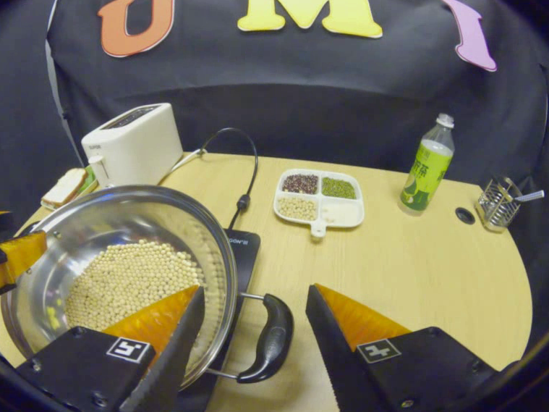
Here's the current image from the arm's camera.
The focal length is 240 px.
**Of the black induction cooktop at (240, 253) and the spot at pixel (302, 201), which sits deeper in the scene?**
The spot at pixel (302, 201).

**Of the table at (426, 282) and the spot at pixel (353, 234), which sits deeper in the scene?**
The spot at pixel (353, 234).

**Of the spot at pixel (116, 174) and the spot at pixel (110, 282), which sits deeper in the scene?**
The spot at pixel (116, 174).

